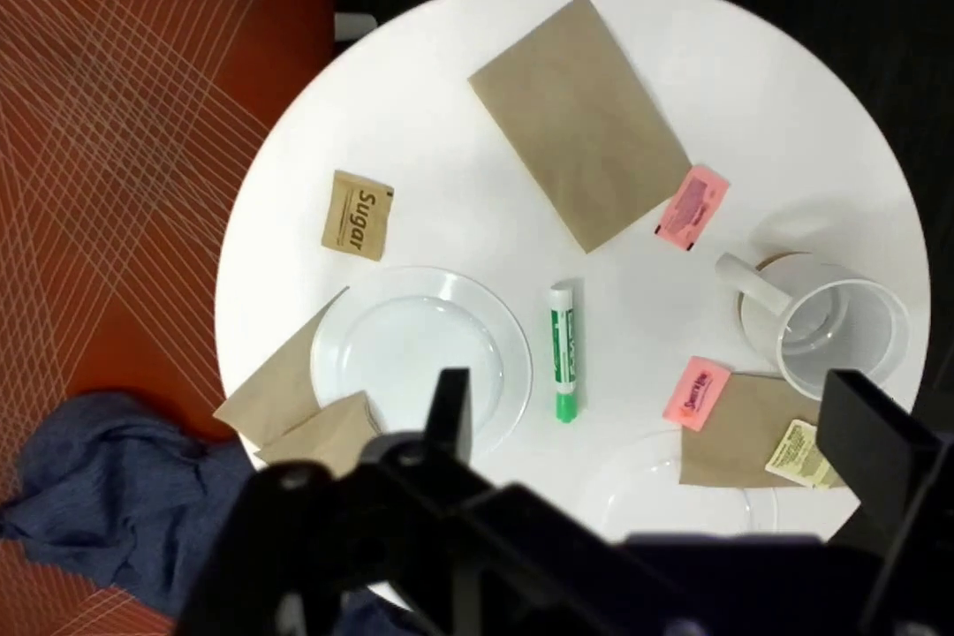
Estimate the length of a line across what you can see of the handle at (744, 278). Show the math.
Actual span ≈ 6.1 cm
Edge pixels: (718, 261), (787, 306)
Span in the image = sqrt((787 - 718)^2 + (306 - 261)^2) = 82 px
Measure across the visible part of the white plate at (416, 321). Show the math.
Actual span ≈ 18.5 cm
Edge pixels: (320, 325), (531, 383)
Span in the image = sqrt((531 - 320)^2 + (383 - 325)^2) = 219 px
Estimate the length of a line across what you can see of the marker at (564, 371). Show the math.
Actual span ≈ 12.2 cm
Edge pixels: (559, 283), (568, 421)
Span in the image = sqrt((568 - 559)^2 + (421 - 283)^2) = 138 px
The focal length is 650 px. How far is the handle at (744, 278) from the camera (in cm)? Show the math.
Depth = focal length * actual span / span in the image = 650 * 6.1 / 82 = 48.4 cm
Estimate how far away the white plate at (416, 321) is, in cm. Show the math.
Depth = focal length * actual span / span in the image = 650 * 18.5 / 219 = 54.9 cm
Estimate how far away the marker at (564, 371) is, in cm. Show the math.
Depth = focal length * actual span / span in the image = 650 * 12.2 / 138 = 57.5 cm
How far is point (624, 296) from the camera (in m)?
0.54
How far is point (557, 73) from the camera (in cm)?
48.9
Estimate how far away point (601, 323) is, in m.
0.55
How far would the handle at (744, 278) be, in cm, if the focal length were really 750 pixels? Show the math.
Depth = focal length * actual span / span in the image = 750 * 6.1 / 82 = 55.8 cm
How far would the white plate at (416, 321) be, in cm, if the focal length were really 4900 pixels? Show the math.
Depth = focal length * actual span / span in the image = 4900 * 18.5 / 219 = 413.9 cm
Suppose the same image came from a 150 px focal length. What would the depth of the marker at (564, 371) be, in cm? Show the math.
Depth = focal length * actual span / span in the image = 150 * 12.2 / 138 = 13.3 cm
